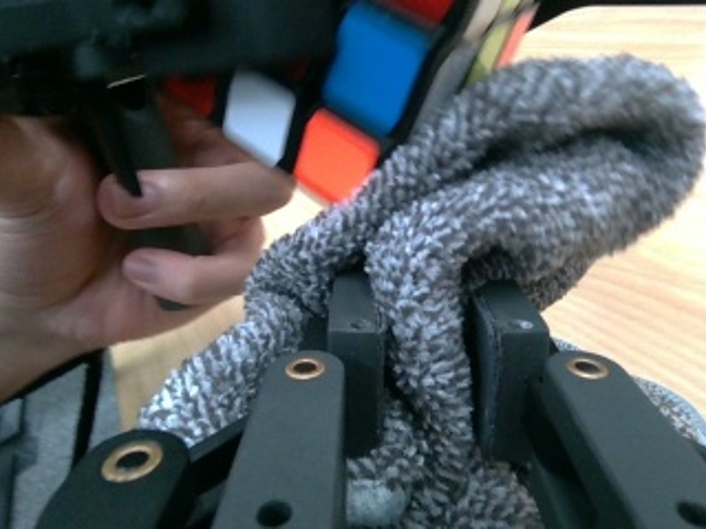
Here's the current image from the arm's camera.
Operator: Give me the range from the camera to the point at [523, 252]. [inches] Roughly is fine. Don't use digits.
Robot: three inches
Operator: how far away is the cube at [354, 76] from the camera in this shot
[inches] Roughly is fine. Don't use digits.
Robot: three inches
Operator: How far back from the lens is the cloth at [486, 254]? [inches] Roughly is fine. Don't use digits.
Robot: three inches
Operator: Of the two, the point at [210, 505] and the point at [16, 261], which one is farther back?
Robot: the point at [16, 261]
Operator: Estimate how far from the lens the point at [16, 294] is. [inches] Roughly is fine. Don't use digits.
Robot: seven inches
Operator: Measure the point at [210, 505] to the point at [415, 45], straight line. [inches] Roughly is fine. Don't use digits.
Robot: three inches
